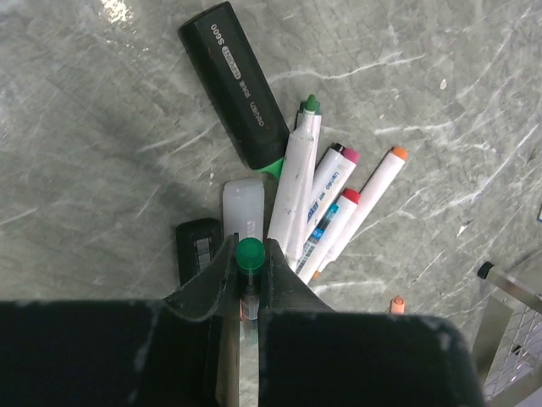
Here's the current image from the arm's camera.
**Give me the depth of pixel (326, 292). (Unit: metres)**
Approximately 0.27 m.

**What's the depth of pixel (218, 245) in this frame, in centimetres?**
It's 18 cm away.

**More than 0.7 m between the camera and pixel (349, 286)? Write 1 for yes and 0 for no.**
0

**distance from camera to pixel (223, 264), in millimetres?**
It's about 107 mm away.

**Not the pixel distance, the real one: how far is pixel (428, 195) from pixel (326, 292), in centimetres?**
I get 12 cm.

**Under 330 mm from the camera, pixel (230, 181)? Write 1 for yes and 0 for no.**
1

